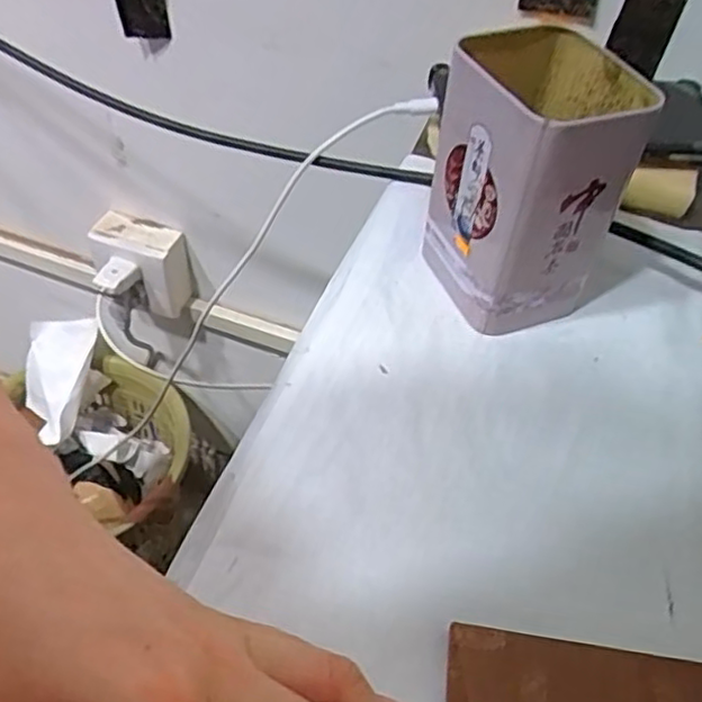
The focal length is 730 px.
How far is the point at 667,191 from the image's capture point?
1.335 feet

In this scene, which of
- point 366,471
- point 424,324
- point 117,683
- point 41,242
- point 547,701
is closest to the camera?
point 117,683

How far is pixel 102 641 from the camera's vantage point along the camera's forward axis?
186 mm

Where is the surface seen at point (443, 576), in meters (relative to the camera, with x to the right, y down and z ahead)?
(0.034, 0.083, 0.269)

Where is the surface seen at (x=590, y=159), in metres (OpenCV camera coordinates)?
(0.091, -0.073, 0.280)

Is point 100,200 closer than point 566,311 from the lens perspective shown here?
No

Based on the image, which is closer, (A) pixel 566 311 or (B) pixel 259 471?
(B) pixel 259 471

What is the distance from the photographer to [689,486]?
0.297 meters

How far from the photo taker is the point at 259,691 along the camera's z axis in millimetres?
203

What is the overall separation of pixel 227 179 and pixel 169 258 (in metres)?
0.107

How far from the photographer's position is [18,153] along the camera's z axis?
28.63 inches

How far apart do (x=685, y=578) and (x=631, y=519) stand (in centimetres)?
2.7

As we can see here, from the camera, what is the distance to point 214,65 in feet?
1.869

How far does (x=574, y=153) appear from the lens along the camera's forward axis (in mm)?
275

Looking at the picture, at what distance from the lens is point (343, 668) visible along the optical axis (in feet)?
0.721

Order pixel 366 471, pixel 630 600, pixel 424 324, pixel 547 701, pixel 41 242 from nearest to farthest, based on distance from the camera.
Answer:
pixel 547 701
pixel 630 600
pixel 366 471
pixel 424 324
pixel 41 242

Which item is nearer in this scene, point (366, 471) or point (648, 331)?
point (366, 471)

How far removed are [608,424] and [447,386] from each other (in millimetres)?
71

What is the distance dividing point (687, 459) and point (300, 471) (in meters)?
0.161

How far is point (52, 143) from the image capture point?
0.700 meters

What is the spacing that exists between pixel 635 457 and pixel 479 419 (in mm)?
66

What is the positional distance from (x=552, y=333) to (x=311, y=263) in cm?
36.0

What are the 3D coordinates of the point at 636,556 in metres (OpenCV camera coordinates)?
(0.107, 0.077, 0.275)
